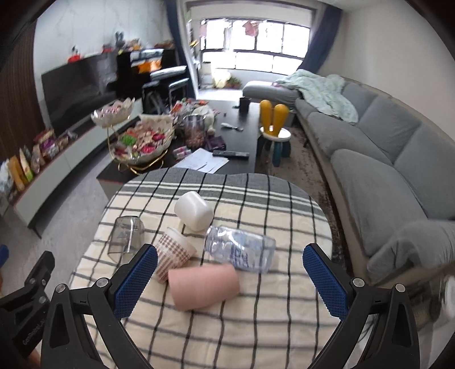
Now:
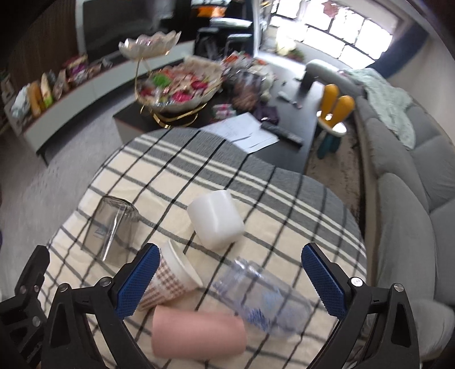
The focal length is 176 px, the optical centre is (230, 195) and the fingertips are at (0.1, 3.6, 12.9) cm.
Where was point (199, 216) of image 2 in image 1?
[182, 208]
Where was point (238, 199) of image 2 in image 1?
[206, 200]
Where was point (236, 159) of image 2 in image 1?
[198, 178]
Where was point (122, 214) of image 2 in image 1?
[132, 230]
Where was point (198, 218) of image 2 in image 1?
[183, 211]
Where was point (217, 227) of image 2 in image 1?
[196, 210]
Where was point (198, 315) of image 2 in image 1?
[201, 268]
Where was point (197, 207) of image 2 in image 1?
[180, 204]
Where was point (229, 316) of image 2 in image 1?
[223, 265]
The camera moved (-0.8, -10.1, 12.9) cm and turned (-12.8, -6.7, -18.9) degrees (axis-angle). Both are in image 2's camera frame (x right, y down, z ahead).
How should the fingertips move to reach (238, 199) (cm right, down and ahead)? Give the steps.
Match in image 1: (206, 200)
Lens distortion: small
Without the rotation = (206, 200) rotated by (12.8, 6.7, 18.9) degrees = (232, 156)
Disparity in y = 156 - 199 = -43 px
Pixels from centre = 156 - 195 = -39 px
Depth = (focal length * move down - pixels from centre * move ahead) / disparity = (176 * (-10.1) - (-39) * 12.9) / (-43) = (-1777.6 - (-503.1)) / (-43) = -1274.5 / (-43) = 29.6 cm
Right of the camera = (x - centre x) * depth / focal length = (238 - 230) * 29.6 / 176 = 1.3 cm
Down from the camera = (y - centre y) * depth / focal length = (199 - 195) * 29.6 / 176 = 0.7 cm
Offset = (right, down, depth) - fingertips = (1.3, 0.7, 29.6) - (0.1, 3.6, 12.9) = (1.2, -2.9, 16.7) cm
Would closing now pinch that exact spot? no
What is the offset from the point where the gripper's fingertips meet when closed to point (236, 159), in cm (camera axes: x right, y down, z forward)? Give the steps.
Match in image 1: (198, 178)
Lens distortion: small
Without the rotation = (198, 178) rotated by (12.8, 6.7, 18.9) degrees = (232, 131)
Disparity in y = 131 - 159 = -28 px
Pixels from centre = 131 - 195 = -64 px
Depth = (focal length * move down - pixels from centre * move ahead) / disparity = (176 * (-10.1) - (-64) * 12.9) / (-28) = (-1777.6 - (-825.6)) / (-28) = -952 / (-28) = 34.0 cm
Right of the camera ≈ 1.3 cm
Down from the camera ≈ -7.1 cm
Offset = (right, down, depth) - fingertips = (1.3, -7.1, 34.0) - (0.1, 3.6, 12.9) = (1.2, -10.7, 21.1) cm
Would closing now pinch that exact spot? no
